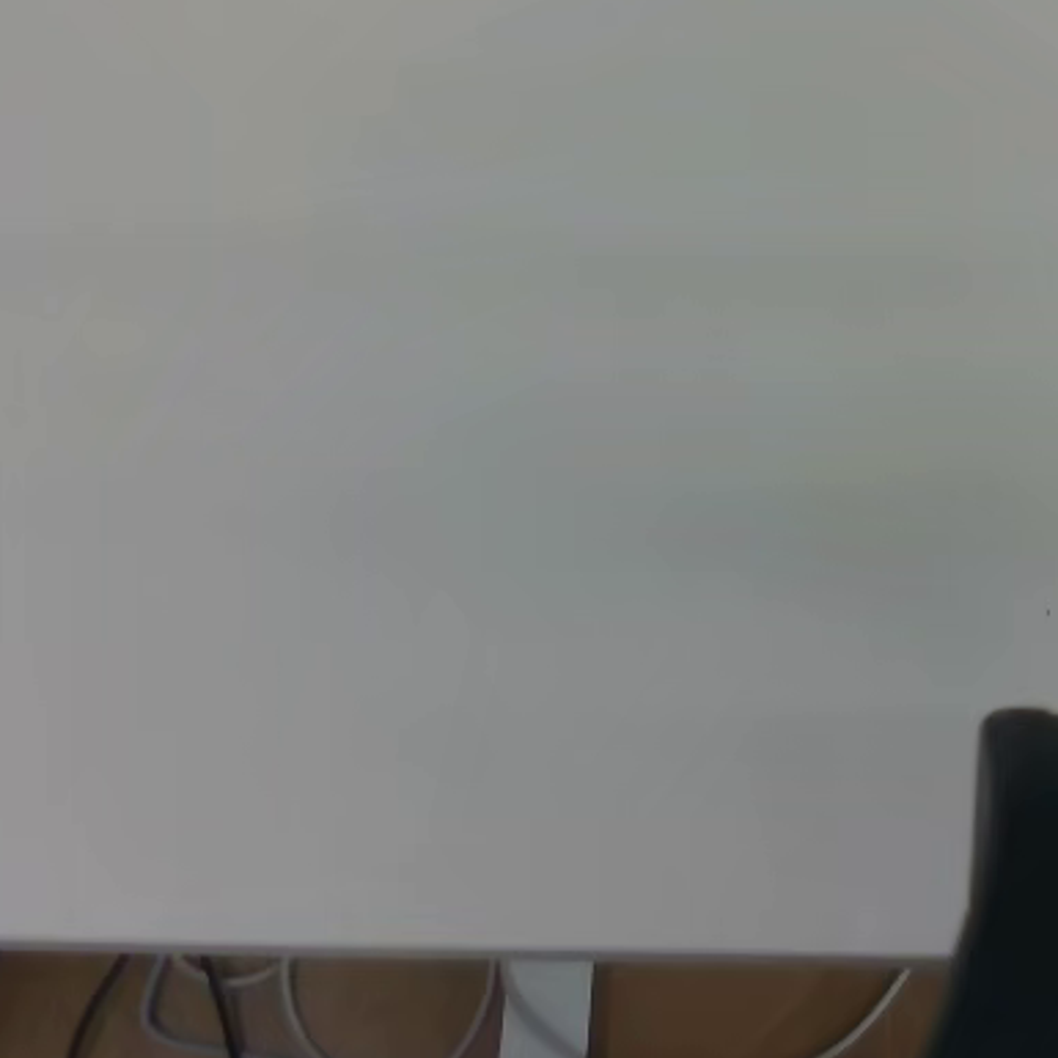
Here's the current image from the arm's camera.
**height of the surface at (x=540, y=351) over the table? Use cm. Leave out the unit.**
0.0

